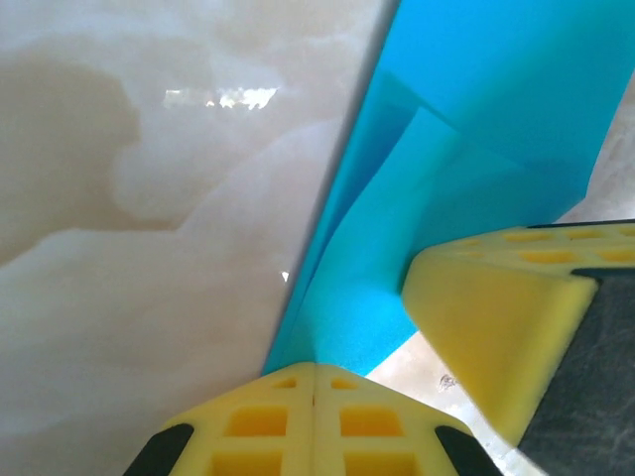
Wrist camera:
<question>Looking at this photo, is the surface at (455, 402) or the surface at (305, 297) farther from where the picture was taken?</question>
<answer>the surface at (455, 402)</answer>
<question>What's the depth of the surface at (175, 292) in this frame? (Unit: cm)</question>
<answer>7.1 centimetres</answer>
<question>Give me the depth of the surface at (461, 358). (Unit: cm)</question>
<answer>7.7 centimetres</answer>
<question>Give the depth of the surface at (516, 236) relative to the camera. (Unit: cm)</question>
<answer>9.5 centimetres</answer>
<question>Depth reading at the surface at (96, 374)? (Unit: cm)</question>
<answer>6.9 centimetres</answer>
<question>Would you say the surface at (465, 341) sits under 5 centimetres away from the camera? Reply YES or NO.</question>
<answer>NO</answer>
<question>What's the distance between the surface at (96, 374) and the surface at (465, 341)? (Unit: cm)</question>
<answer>6.9 centimetres</answer>
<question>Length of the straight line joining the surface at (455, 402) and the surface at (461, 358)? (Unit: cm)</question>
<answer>7.2 centimetres</answer>
